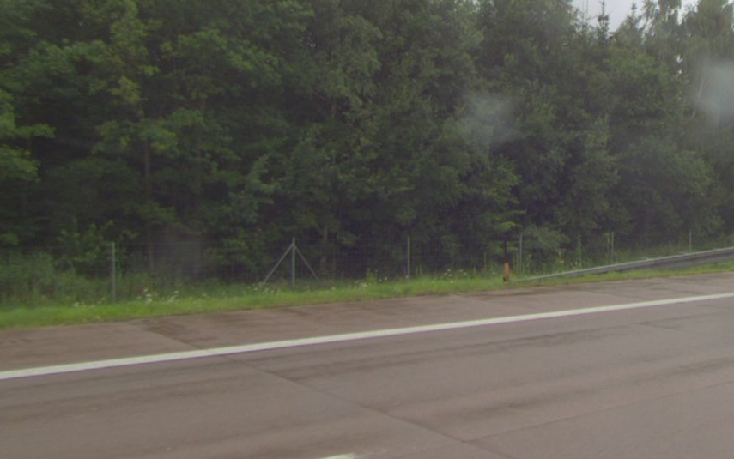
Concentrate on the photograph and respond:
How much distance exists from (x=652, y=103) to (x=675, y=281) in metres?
24.4

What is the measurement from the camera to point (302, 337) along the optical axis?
9.44 meters

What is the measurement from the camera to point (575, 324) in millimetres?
10099

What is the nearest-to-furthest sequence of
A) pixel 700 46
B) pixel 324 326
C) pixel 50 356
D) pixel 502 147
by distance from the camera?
pixel 50 356
pixel 324 326
pixel 502 147
pixel 700 46

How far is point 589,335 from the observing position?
30.0ft

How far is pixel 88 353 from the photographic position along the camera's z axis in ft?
28.7

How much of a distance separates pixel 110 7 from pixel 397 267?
41.6ft

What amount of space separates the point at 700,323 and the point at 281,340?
5073mm

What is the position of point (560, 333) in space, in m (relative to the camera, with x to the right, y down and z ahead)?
(2.15, 1.12, 9.33)

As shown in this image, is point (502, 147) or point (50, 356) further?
point (502, 147)

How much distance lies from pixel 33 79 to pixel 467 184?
15317 mm

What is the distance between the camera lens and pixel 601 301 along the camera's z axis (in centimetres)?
1229

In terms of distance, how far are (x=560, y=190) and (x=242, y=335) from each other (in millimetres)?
28444

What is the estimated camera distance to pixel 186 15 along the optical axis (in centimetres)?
3047

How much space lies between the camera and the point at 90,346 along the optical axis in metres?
9.18

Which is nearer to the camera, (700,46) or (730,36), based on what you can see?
(700,46)

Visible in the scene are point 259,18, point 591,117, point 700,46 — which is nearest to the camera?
point 259,18

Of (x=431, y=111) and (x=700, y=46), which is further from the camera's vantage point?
(x=700, y=46)

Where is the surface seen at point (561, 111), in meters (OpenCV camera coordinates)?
(8.66, -5.06, 37.13)

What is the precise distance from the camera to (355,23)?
96.7 feet

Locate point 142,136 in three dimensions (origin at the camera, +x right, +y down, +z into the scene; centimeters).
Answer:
(-695, -284, 2790)

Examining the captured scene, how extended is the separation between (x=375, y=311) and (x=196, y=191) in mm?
16472

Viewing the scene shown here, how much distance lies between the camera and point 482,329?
9.83 m
